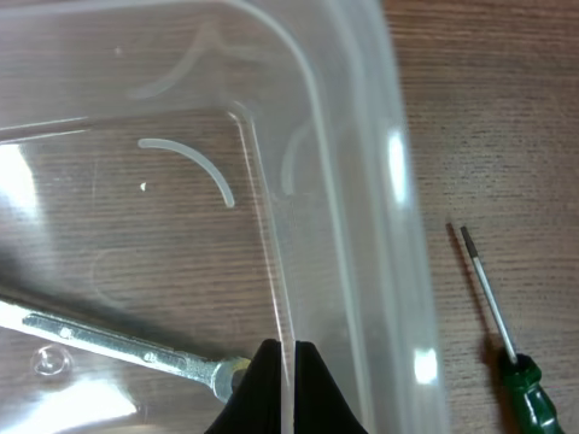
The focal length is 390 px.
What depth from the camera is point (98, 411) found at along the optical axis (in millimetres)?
149

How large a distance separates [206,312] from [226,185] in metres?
0.049

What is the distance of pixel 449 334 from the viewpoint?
0.545ft

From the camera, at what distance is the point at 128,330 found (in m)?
0.145

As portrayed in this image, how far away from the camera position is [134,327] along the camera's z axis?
0.477 feet

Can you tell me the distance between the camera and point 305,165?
142 mm

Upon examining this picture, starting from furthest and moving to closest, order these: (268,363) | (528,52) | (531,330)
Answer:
(531,330) → (528,52) → (268,363)

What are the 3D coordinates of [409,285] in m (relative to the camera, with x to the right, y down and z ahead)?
(0.049, 0.028, 0.159)

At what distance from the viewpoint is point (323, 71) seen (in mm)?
137

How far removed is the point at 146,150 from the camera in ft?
0.443

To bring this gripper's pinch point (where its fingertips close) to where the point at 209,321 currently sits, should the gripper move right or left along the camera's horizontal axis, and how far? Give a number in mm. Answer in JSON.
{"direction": "left", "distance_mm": 30}

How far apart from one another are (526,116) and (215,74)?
4.75 inches

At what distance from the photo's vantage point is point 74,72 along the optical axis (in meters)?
0.127

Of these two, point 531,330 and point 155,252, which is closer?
point 155,252

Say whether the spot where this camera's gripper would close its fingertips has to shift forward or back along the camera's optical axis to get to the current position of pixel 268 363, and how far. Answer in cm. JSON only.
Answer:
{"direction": "back", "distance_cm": 1.7}

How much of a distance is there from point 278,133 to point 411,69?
2.16 inches

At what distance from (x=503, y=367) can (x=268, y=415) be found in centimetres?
14.6

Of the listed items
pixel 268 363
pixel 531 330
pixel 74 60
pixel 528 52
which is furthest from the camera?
pixel 531 330

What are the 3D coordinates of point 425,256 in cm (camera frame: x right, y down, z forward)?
(5.5, 1.6, 15.8)

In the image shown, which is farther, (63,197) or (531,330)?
(531,330)

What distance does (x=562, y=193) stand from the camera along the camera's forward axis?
0.530ft

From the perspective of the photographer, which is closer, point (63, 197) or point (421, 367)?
point (63, 197)

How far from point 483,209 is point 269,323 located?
0.097 metres

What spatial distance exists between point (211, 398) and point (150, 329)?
0.038m

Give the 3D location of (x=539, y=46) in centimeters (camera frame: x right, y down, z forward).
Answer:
(9.6, -6.5, 14.9)

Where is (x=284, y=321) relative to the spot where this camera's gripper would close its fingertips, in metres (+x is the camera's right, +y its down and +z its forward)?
(-0.001, 0.006, 0.059)

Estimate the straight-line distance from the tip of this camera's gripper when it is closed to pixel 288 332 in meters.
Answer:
0.061
